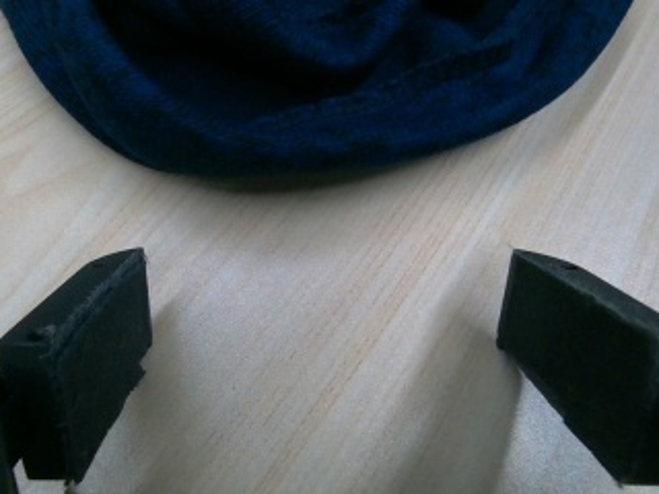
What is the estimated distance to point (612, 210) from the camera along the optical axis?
0.13 m

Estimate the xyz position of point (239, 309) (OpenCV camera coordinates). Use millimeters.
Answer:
(-23, 16, 110)

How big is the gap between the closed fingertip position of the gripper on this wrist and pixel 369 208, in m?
0.03

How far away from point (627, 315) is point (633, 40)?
0.15 m

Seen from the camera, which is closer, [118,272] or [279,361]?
[118,272]

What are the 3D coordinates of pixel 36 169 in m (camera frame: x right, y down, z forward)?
(-0.087, -0.023, 0.124)

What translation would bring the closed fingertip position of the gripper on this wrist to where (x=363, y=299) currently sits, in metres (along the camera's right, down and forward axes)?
(0.010, 0.006, 0.001)

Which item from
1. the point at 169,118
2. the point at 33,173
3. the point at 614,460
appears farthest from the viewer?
the point at 33,173

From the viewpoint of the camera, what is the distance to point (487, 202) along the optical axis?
13.1 cm

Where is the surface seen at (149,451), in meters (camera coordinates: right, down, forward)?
(-0.039, 0.045, 0.094)

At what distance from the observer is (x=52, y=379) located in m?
0.06

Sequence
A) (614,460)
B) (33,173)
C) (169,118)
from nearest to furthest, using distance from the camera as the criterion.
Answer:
(614,460) → (169,118) → (33,173)

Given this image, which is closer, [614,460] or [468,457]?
[614,460]

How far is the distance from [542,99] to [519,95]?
0.01 meters

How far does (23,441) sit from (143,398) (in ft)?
0.14

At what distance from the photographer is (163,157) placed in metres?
0.12

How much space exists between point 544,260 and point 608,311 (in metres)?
0.02

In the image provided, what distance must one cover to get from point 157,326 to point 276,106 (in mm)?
65

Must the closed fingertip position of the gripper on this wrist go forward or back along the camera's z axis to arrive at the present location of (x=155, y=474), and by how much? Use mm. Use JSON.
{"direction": "back", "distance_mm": 22}

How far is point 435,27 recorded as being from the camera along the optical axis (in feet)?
0.48

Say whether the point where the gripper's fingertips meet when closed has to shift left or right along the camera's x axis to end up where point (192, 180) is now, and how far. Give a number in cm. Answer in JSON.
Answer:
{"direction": "left", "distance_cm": 3.8}

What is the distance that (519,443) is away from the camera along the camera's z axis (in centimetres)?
10.2

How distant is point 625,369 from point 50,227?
0.426 ft

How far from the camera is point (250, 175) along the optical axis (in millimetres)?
120

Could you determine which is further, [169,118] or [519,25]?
[519,25]

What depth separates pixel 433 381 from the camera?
0.11 metres

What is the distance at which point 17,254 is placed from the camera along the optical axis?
11.2 cm
